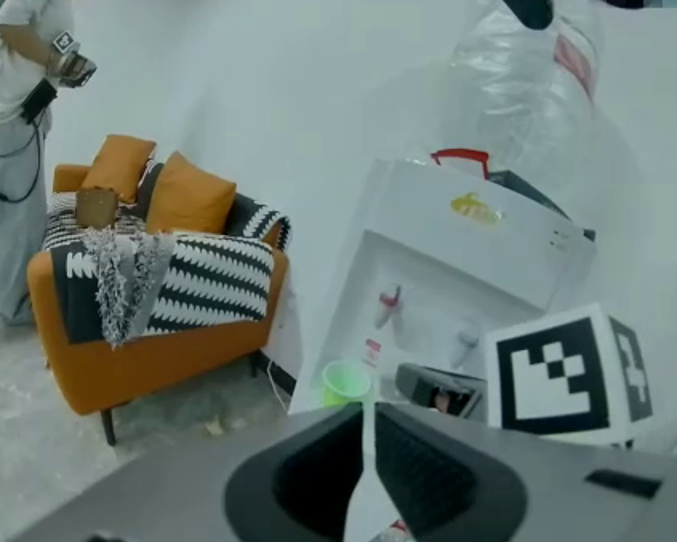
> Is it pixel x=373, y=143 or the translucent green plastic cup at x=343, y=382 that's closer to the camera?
The translucent green plastic cup at x=343, y=382, I think.
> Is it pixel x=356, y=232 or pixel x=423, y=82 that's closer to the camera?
Pixel x=356, y=232, I think.
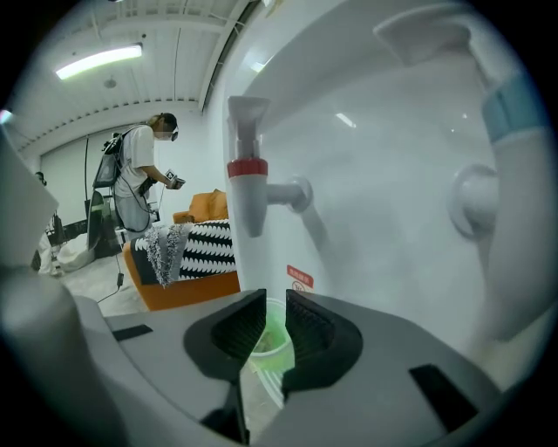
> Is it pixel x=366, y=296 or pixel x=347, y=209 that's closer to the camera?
Pixel x=366, y=296, I think.
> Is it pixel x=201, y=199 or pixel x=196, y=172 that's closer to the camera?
Pixel x=201, y=199, I think.
